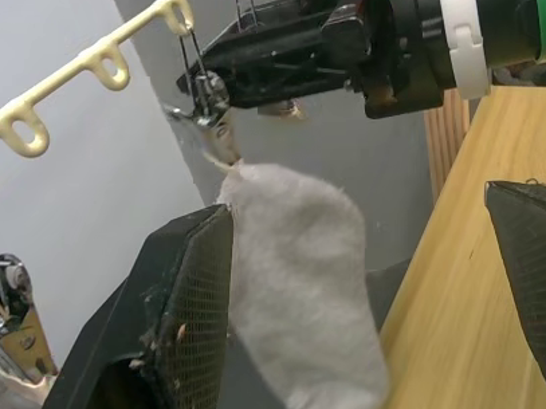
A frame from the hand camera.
Question: Where in the image can you see a metal clip? It may not be in the frame, in which case answer missing.
Answer: (204, 103)

Question: Locate a light grey sock and estimate the distance from the camera (cm). It may not be in the frame, in which case answer missing.
Answer: (302, 291), 24.9 centimetres

Question: Is point (429, 305) nearer to the camera than point (428, 46), or the other way round?
Answer: Point (428, 46) is closest.

